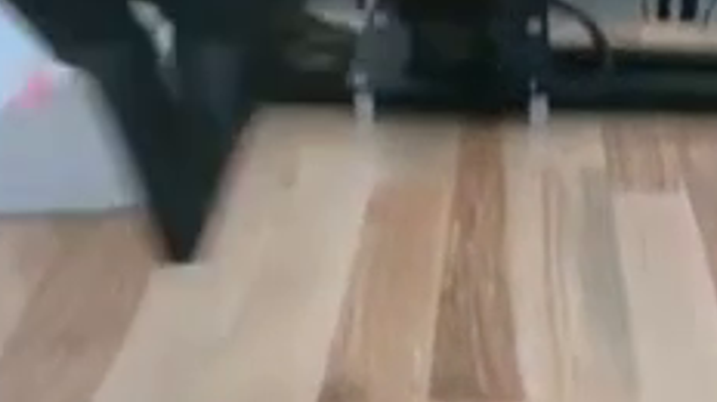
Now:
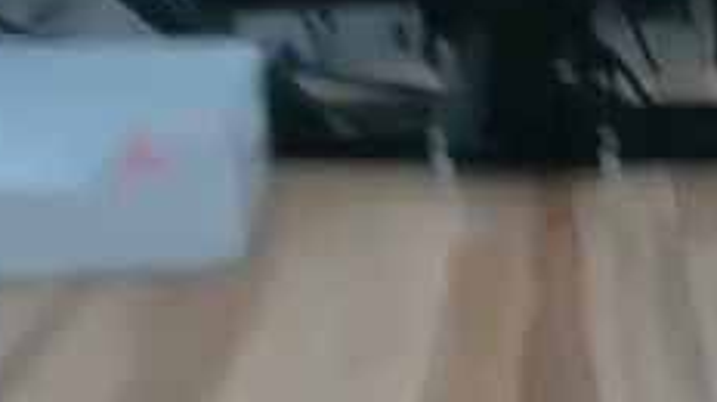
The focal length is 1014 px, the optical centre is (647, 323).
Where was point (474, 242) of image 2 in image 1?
[395, 188]
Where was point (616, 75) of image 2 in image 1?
[550, 23]
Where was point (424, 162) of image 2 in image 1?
[347, 106]
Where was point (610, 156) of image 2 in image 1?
[539, 103]
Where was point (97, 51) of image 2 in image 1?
out of view
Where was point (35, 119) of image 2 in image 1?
out of view
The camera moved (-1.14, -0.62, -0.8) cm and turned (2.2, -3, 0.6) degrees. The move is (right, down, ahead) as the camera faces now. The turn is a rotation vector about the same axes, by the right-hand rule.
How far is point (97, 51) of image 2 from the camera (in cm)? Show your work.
Same point in image 1: out of view, so can't triangulate
Depth ≈ 57.4 cm
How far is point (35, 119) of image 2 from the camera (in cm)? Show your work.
Same point in image 1: out of view, so can't triangulate
Depth ≈ 57.1 cm
